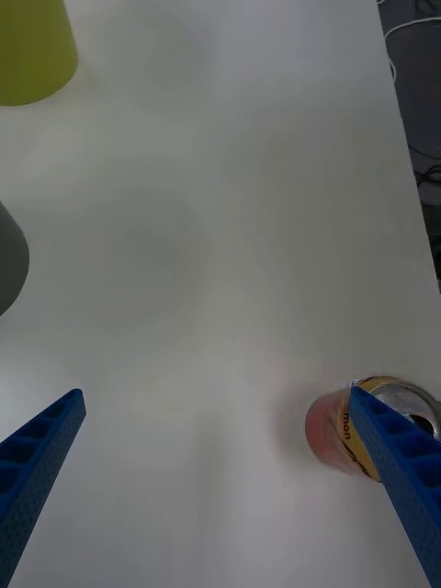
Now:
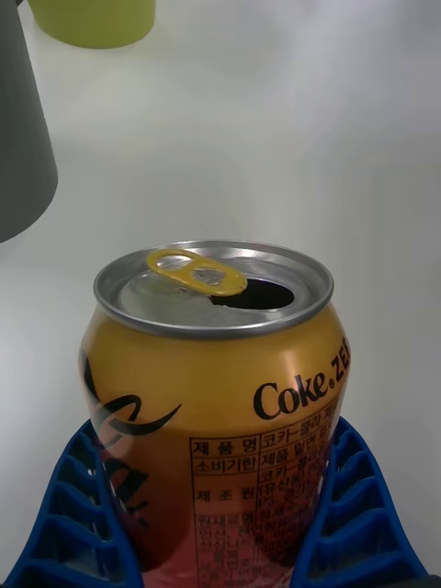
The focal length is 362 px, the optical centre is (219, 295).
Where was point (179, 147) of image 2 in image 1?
[128, 184]
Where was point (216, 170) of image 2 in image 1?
[166, 198]
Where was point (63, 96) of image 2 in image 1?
[11, 161]
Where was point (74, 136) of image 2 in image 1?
[31, 199]
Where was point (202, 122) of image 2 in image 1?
[144, 152]
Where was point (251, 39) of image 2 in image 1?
[174, 48]
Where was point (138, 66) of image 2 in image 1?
[72, 110]
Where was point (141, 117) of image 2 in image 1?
[86, 163]
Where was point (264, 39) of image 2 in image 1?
[186, 46]
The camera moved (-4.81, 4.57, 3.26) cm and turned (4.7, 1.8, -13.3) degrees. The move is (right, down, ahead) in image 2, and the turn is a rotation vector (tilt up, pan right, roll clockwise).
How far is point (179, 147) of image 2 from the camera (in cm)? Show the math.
In image 1: (128, 184)
Lens distortion: small
With the camera's turn undone = (128, 184) rotated by (-4.7, -1.8, 13.3) degrees = (142, 196)
Shift in y = 196 - 147 = 49 px
Pixels from centre = 196 - 295 = -99 px
Depth = (focal length × move down - pixels from centre × move ahead) / shift = (362 × 4.57 - (-99) × 3.26) / 49 = (1654.34 - (-322.74)) / 49 = 1977.08 / 49 = 40.3 cm
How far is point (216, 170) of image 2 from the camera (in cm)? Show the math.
In image 1: (166, 198)
Lens distortion: small
With the camera's turn undone = (166, 198) rotated by (-4.7, -1.8, 13.3) degrees = (176, 218)
Shift in y = 218 - 170 = 48 px
Pixels from centre = 218 - 295 = -77 px
Depth = (focal length × move down - pixels from centre × move ahead) / shift = (362 × 4.57 - (-77) × 3.26) / 48 = (1654.34 - (-251.02)) / 48 = 1905.36 / 48 = 39.7 cm
